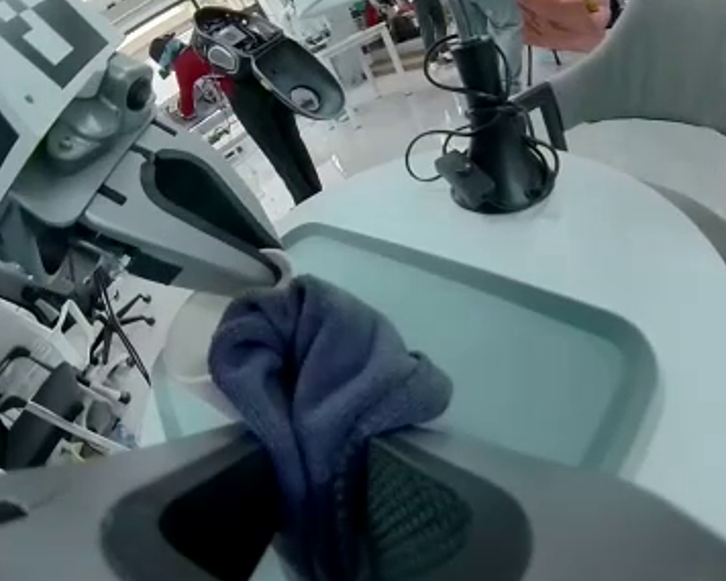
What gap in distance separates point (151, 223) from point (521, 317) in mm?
209

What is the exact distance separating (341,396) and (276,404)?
0.067 feet

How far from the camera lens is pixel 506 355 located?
6.89 inches

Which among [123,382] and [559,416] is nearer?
[559,416]

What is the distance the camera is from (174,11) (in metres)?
2.655

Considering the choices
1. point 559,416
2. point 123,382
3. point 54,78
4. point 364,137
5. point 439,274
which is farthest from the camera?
point 364,137

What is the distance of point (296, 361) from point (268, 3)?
501.3cm

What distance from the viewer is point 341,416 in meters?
0.091

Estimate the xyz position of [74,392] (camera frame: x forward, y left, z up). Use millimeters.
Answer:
(810, 1027, -400)

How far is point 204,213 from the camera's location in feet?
0.541

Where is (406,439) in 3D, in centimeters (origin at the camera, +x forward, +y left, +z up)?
(9.1, -1.4, -4.5)

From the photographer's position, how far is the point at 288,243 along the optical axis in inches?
13.63

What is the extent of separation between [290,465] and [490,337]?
0.144 meters

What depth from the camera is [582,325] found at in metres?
0.165

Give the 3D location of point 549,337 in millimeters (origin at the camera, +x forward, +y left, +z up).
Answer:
(171, -109, -28)

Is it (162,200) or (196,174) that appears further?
(196,174)

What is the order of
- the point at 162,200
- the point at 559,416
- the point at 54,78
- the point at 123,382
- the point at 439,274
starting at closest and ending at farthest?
the point at 54,78
the point at 162,200
the point at 559,416
the point at 439,274
the point at 123,382

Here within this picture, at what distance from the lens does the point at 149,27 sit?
8.631 feet

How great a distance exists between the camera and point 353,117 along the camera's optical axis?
2811mm

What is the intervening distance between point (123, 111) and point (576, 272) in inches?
10.73

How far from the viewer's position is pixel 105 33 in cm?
8.0

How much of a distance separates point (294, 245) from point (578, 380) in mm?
292

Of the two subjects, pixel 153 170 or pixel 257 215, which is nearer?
pixel 153 170
